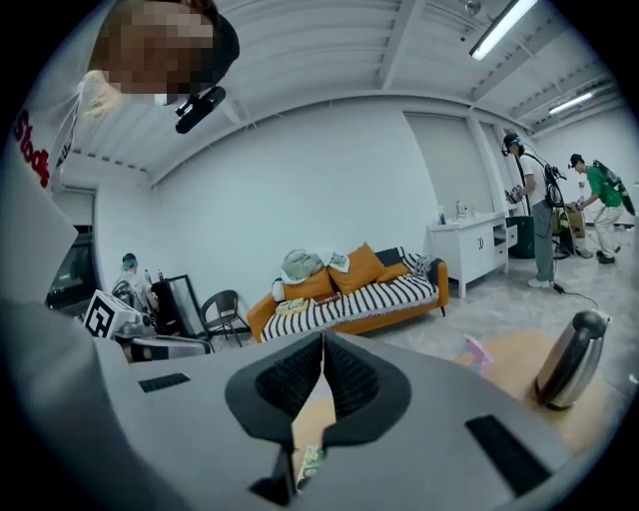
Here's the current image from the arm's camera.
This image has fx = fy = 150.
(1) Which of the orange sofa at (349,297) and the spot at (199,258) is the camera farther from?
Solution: the spot at (199,258)
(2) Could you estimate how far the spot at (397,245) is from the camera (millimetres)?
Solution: 1704 mm
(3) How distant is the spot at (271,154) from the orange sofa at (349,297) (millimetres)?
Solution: 1920 mm
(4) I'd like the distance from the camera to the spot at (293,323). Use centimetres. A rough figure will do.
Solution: 114 cm
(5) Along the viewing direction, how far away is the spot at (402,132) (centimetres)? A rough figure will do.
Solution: 151 cm
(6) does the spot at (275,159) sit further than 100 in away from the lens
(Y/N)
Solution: N
